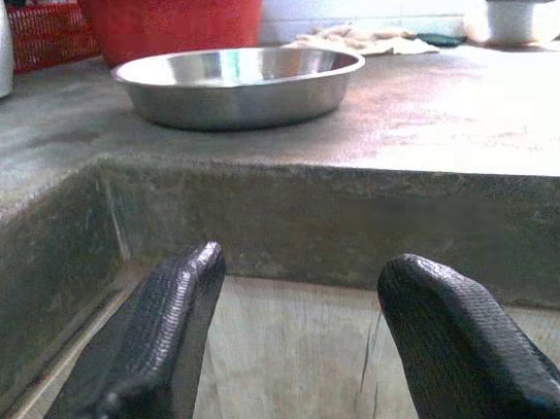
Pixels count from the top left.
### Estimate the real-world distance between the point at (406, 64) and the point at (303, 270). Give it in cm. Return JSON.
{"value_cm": 33}

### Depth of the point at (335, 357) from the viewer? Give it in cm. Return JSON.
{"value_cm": 30}

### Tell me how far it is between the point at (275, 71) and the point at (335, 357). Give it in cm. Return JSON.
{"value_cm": 25}

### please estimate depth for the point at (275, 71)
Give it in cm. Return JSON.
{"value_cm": 38}

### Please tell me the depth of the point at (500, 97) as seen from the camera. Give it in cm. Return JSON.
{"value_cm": 32}

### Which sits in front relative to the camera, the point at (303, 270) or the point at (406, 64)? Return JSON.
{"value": "point at (303, 270)"}

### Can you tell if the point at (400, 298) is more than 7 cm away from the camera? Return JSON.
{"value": true}

